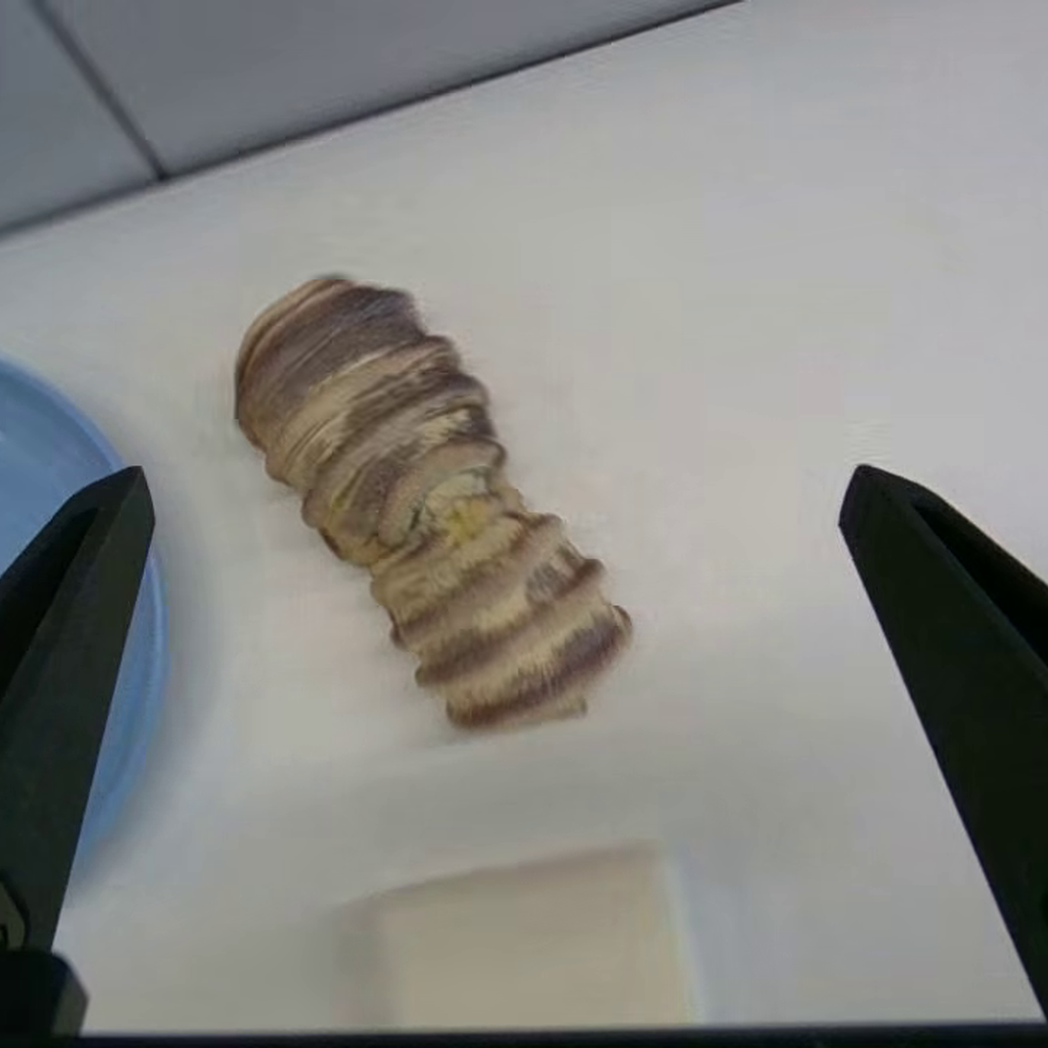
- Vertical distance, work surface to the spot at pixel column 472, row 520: 4.5 cm.
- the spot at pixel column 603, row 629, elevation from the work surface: 3.0 cm.
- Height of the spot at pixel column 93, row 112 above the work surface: 4.1 cm.
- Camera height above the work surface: 31.0 cm.
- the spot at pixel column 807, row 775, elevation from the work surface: 0.0 cm.
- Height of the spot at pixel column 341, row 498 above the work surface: 3.9 cm.
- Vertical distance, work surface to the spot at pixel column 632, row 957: 2.8 cm.
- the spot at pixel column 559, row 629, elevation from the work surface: 3.9 cm.
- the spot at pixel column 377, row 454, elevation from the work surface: 4.4 cm.
